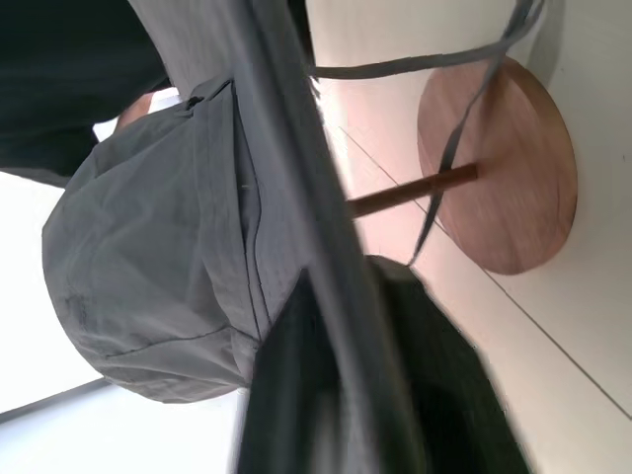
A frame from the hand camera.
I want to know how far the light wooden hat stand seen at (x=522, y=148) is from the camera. Looks like 20.1 cm.
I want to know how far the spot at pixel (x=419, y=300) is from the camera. Looks like 7.2 cm.
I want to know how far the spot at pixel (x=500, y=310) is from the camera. Looks like 29.1 cm.
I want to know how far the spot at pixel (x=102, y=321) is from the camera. Looks like 17.9 cm.
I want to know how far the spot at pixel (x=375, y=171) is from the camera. Looks like 44.5 cm.
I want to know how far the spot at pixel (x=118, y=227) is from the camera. Looks like 16.4 cm.
